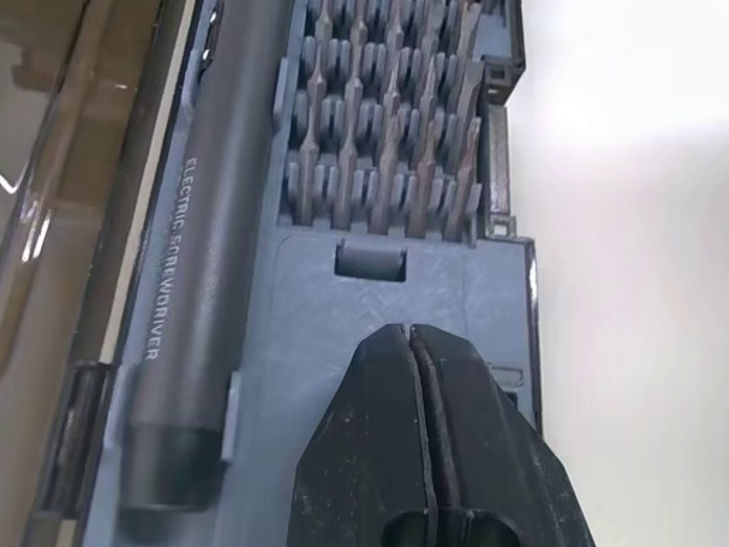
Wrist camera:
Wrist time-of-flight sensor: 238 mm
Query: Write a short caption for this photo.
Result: Gripper above an electric screwdriver set
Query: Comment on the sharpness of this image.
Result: Slightly soft and blurry
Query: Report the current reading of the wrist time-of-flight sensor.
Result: 238 mm
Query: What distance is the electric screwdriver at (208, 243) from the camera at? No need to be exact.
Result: I'd say 4 inches.
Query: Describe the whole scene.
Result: A dark gripper points toward a grey tray holding a dark electric screwdriver and rows of metal bits. The tray lies on a pale surface, with a clear, brownish-looking panel along the left side.
